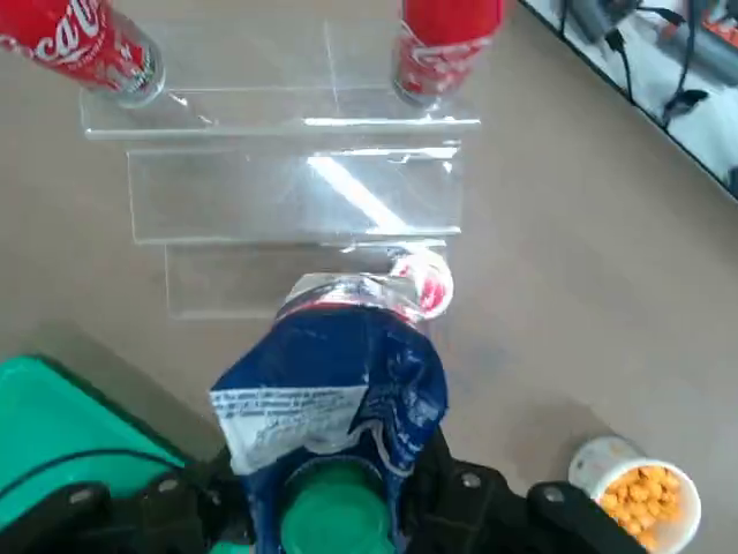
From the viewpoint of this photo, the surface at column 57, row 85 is 17.7 in away.
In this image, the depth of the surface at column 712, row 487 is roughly 21.1 in.
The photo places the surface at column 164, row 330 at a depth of 19.2 in.
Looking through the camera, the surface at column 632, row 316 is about 19.9 in away.
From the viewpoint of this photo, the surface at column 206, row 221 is 18.6 in away.
